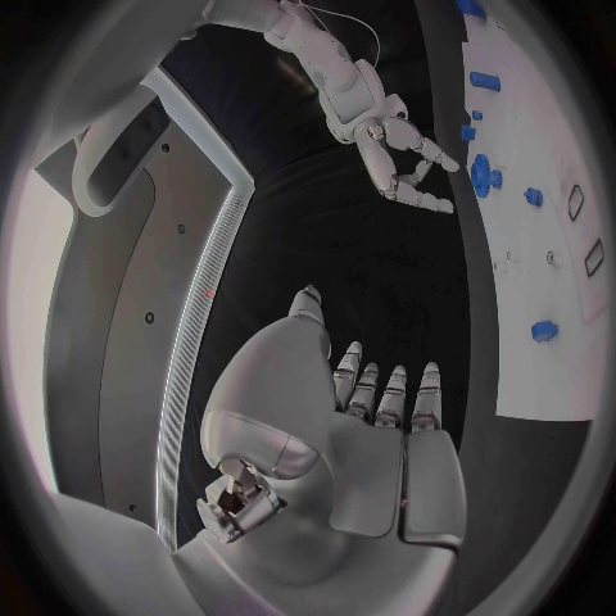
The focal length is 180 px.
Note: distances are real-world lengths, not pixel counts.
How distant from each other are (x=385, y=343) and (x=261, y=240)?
956mm

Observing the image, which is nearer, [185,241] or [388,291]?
[388,291]

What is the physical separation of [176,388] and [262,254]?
1011 millimetres

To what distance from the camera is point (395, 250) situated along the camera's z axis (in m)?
0.65

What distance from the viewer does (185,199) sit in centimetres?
105.0

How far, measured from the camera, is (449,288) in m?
0.49

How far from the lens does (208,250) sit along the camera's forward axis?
1.22 metres

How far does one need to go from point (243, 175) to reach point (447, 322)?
1671mm

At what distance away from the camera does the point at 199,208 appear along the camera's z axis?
1151mm

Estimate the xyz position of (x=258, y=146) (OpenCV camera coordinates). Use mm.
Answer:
(-457, -1108, 1198)

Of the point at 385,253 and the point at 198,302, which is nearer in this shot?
the point at 385,253

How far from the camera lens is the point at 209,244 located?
1235mm

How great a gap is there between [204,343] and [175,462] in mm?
814

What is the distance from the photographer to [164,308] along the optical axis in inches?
39.34

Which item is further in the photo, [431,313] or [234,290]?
[234,290]

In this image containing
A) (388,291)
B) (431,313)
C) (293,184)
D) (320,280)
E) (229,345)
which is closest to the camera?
(431,313)

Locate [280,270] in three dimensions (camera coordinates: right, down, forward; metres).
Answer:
(-0.176, -0.171, 0.944)

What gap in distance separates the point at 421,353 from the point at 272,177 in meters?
1.59

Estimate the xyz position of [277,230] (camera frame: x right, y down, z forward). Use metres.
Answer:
(-0.224, -0.410, 1.078)

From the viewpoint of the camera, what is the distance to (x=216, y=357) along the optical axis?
1.00 m

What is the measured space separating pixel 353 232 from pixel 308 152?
34.04 inches

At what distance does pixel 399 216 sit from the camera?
0.68 meters

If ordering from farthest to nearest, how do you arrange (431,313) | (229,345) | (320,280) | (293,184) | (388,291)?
(293,184) → (229,345) → (320,280) → (388,291) → (431,313)
